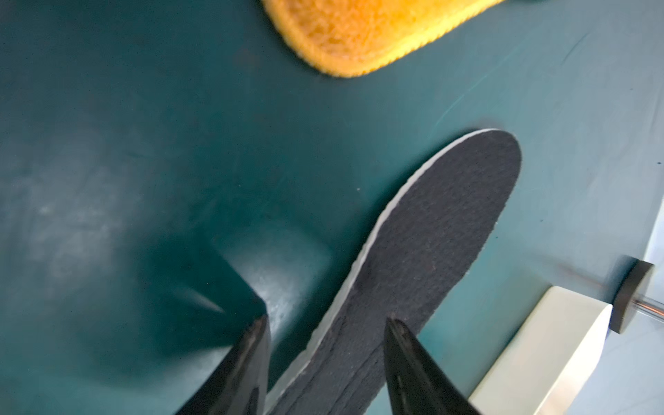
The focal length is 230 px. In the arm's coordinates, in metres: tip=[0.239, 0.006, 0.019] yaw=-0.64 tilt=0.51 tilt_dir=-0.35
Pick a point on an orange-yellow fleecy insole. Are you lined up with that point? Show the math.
Orange-yellow fleecy insole: pixel (349, 36)
Going straight down, the gripper lands at: (322, 321)
Gap right in the image ≈ 0.010 m
Gap up in the image ≈ 0.101 m
Image right, in the arm's axes = (cos(yaw), sin(yaw)) = (cos(-0.64), sin(-0.64)) = (0.802, -0.597)
Image up, in the arm's axes = (-sin(yaw), cos(yaw)) = (0.597, 0.802)
Move = gap right × image right + gap up × image up = 0.010 × (0.802, -0.597) + 0.101 × (0.597, 0.802) = (0.068, 0.075) m
Goal = tip + move = (0.239, 0.006) + (0.068, 0.075) = (0.307, 0.081) m
Length of the move = √(0.068² + 0.075²) = 0.101 m
Lined up (within 0.02 m)? 0.101 ≥ 0.02, so no
